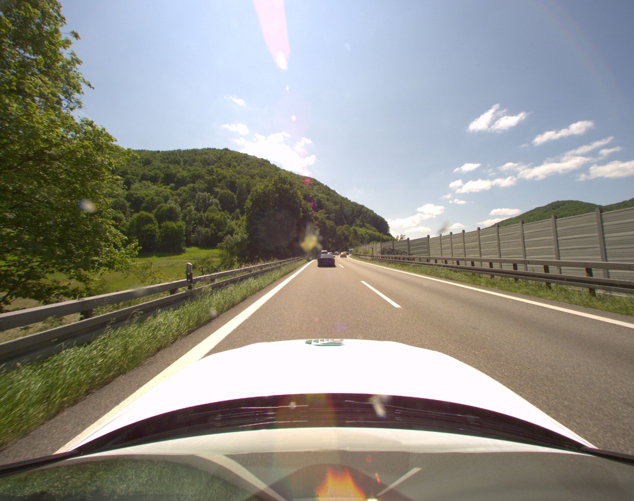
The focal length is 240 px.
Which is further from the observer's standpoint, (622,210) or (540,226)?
(540,226)

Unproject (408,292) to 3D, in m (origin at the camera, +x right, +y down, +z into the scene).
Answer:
(3.16, 1.57, 8.59)

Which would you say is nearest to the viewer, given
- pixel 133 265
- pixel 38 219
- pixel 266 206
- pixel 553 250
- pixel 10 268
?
pixel 38 219

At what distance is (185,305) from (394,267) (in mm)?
20578

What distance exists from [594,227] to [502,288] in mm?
6097

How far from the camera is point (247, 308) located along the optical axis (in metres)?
6.46

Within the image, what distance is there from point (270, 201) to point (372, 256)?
20044 mm

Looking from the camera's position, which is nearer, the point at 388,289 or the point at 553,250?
the point at 388,289

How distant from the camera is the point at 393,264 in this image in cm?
2450

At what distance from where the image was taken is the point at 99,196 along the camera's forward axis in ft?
22.2

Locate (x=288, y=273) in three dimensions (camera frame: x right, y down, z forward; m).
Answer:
(-2.41, 1.77, 17.38)

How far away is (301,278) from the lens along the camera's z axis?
1390 cm

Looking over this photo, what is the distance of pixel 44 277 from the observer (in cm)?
637

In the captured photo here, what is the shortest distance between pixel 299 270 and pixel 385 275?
794cm

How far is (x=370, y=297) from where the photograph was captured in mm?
7928

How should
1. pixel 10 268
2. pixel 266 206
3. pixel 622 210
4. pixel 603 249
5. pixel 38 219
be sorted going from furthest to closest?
pixel 266 206
pixel 603 249
pixel 622 210
pixel 10 268
pixel 38 219

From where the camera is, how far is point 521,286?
8.55m

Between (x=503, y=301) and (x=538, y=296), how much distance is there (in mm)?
1682

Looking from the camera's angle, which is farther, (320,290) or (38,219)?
(320,290)

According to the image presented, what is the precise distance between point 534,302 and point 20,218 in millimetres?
12828

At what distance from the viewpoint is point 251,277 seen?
9857 mm

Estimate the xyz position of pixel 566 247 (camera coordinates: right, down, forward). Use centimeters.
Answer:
(1241, -6, 1200)

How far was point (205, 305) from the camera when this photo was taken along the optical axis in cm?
545
